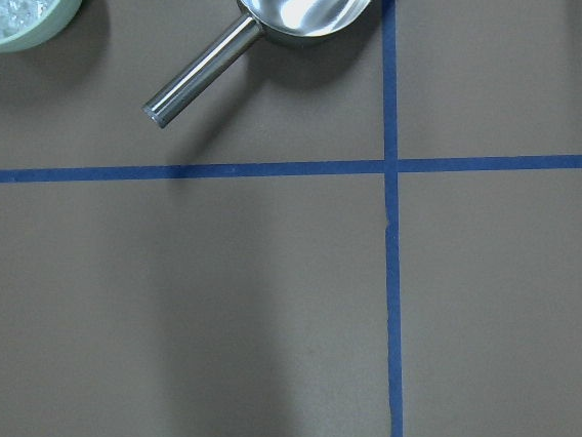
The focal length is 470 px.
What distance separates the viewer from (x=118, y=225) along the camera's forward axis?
0.36m

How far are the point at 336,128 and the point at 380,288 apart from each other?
0.406ft

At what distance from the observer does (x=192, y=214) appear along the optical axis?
0.36 meters

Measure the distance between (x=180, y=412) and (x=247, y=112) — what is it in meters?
0.23

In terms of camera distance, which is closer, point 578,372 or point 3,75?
point 578,372

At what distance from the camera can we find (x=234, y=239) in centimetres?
35.8

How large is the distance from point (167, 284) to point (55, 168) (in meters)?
0.12

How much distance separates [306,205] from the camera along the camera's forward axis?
35.5 centimetres

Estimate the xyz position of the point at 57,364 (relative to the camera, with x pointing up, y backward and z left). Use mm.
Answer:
(-111, -365, 177)

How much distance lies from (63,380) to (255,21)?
0.980ft

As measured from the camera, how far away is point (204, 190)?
359 mm

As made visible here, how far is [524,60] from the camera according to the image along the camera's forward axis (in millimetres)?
345

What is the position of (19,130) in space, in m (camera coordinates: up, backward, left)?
(0.067, -0.367, 0.207)

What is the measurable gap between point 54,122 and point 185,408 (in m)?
0.24

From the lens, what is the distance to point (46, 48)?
1.201 feet

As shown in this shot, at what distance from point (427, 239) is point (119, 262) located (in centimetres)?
23.3

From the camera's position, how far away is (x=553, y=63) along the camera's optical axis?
1.129 ft

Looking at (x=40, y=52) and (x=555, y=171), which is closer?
(x=555, y=171)

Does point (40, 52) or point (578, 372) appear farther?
point (40, 52)

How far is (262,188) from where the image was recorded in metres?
0.36

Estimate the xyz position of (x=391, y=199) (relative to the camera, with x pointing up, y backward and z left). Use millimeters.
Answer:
(14, -351, -75)
